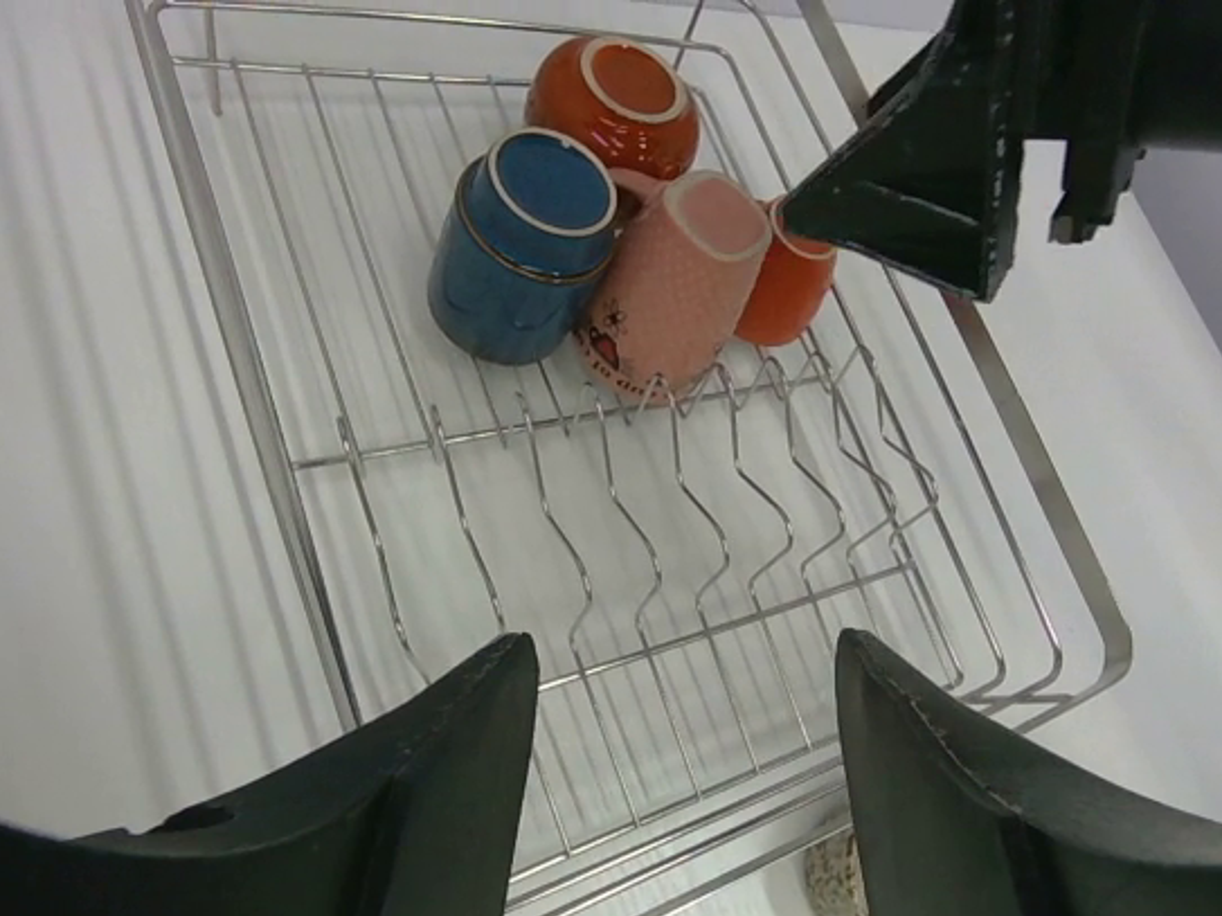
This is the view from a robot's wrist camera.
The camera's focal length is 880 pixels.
The length of the dark blue mug is about 0.09 m.
For the dark blue mug, the width is 0.06 m.
The direct distance between the pink cup seen at x=662, y=313 and the dark blue mug seen at x=523, y=253 works out to 0.06 m.
